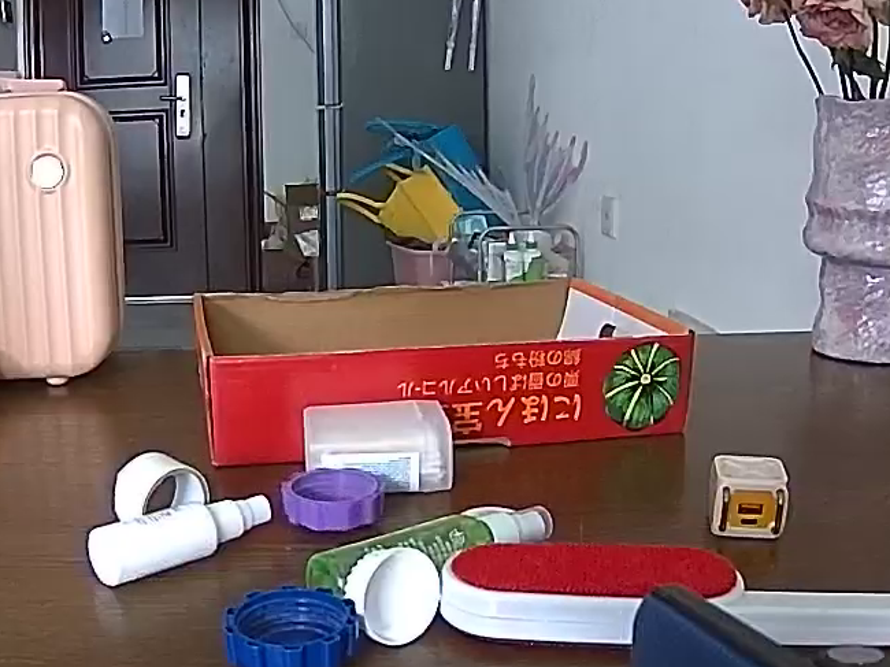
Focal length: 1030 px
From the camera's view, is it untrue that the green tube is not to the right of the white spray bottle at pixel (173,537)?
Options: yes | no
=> yes
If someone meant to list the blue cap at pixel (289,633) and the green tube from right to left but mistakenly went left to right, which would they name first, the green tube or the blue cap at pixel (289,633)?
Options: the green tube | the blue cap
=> the blue cap
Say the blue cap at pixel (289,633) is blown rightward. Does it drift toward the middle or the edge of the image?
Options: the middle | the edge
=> the middle
